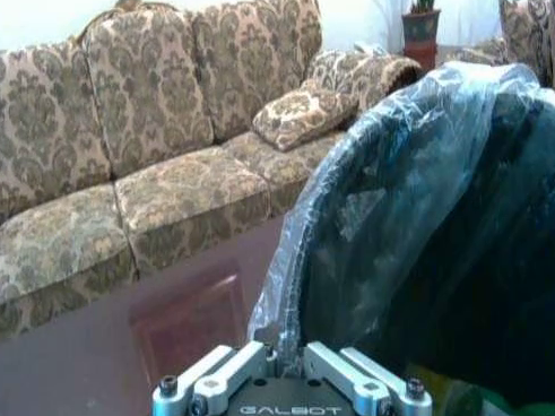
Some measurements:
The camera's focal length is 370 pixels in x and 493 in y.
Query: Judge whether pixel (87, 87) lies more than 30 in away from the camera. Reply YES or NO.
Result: YES
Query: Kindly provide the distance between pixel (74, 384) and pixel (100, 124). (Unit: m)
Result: Looks like 1.249 m.
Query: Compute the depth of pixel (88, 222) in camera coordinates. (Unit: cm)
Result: About 138.9 cm.
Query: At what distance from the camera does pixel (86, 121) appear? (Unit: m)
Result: Pixel (86, 121) sits about 1.701 m away.
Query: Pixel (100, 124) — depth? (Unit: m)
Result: Roughly 1.730 m.
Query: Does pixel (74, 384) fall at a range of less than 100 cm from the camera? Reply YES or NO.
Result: YES
